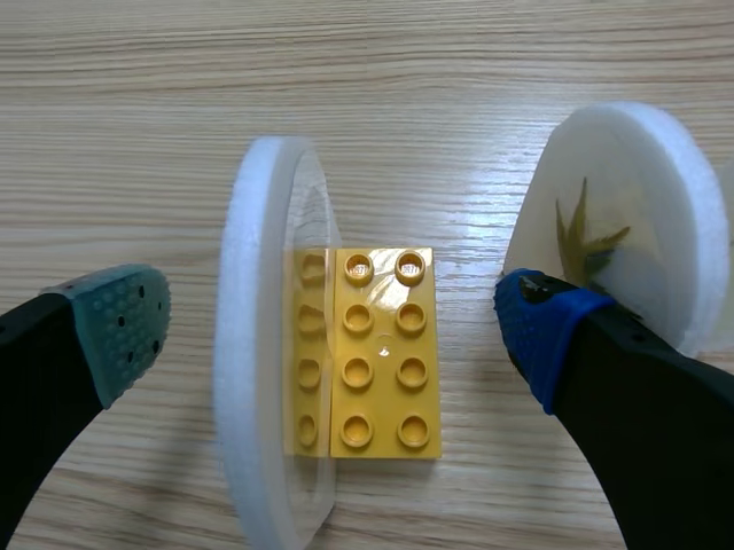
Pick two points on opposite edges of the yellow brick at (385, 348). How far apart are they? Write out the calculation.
True size ≈ 6.0 cm
Edges: (385, 249), (385, 457)
Size in the image = 457 - 249 = 208 px
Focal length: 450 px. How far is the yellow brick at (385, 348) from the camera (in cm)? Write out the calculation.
Distance from the camera = focal length · true size / size in the image = 450 · 6.0 / 208 = 13.0 cm
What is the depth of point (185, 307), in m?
0.173
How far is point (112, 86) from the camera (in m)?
0.214
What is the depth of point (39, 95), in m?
0.216
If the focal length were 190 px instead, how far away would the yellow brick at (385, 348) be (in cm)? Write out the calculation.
Distance from the camera = focal length · true size / size in the image = 190 · 6.0 / 208 = 5.5 cm
